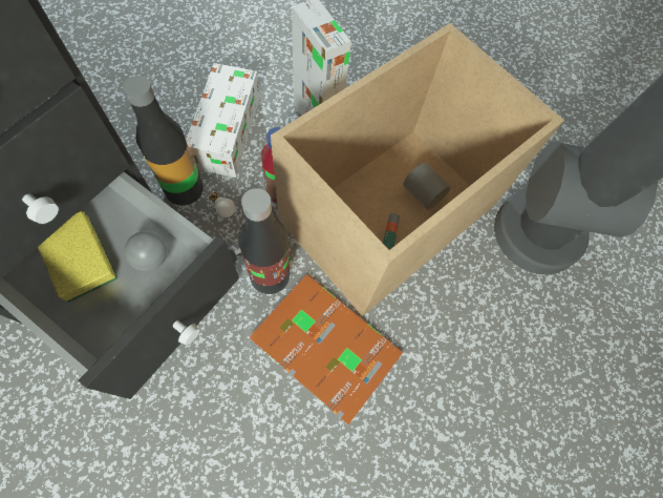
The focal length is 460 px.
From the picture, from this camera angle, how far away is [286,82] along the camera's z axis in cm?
83.9

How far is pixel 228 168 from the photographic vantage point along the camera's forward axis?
73.5 cm

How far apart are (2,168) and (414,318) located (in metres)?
0.525

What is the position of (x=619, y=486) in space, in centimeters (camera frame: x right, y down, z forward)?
(38.7, 31.9, 61.0)

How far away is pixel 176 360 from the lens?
0.640m

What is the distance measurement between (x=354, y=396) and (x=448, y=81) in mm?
467

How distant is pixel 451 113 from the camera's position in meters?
0.705

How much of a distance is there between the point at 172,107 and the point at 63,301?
1.191ft

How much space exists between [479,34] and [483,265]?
49.8 centimetres

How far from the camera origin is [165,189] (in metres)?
0.692

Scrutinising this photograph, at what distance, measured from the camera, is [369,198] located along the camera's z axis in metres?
0.754

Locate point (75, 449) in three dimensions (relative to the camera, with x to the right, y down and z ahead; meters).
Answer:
(-0.324, 0.252, 0.591)

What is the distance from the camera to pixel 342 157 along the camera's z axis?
0.685 m

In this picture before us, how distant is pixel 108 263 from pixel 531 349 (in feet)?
2.046

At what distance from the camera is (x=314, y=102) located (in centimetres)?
72.7

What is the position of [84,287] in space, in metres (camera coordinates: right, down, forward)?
(-0.337, 0.052, 0.639)

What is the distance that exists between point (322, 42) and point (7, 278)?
0.545 m

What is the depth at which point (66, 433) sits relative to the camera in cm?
59.7
